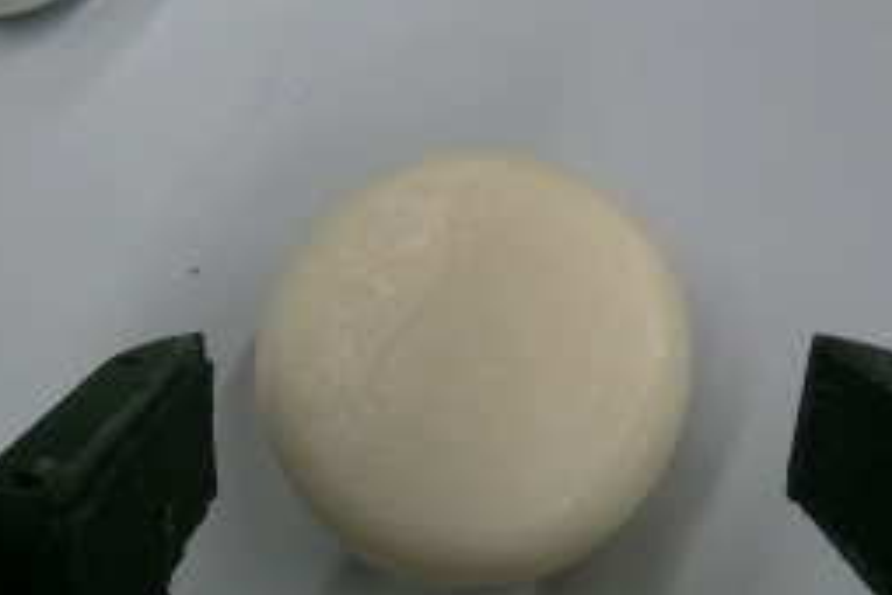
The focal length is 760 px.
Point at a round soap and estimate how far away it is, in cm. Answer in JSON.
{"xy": [477, 334], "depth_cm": 10.8}
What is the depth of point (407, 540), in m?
0.102
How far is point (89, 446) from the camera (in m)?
0.069
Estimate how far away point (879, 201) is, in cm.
15.1
